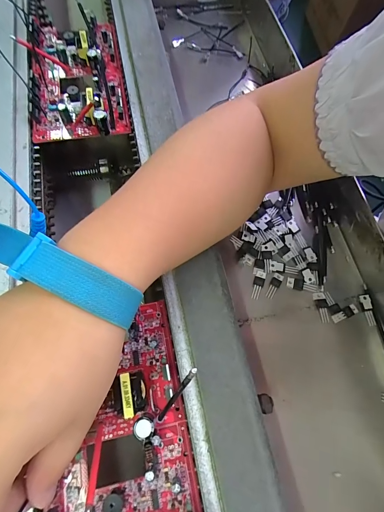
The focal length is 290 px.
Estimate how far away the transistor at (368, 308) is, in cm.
27.6
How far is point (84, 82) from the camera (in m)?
0.281
